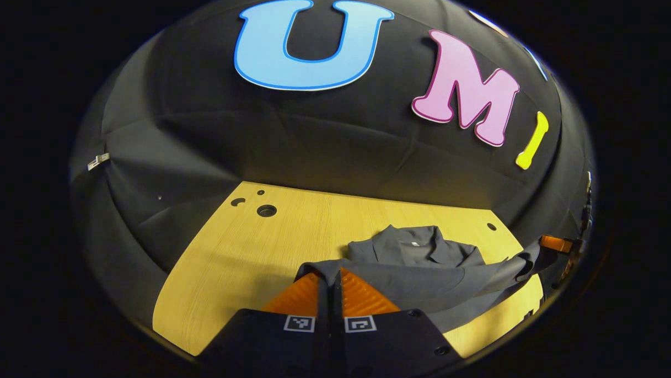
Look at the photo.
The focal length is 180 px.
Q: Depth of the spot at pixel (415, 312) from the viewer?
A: 6 cm.
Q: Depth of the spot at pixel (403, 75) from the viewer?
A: 28 cm.
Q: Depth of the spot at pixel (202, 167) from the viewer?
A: 43 cm.
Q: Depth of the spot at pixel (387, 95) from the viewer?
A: 32 cm.
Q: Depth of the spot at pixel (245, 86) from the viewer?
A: 29 cm.
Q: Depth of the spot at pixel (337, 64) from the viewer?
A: 27 cm.
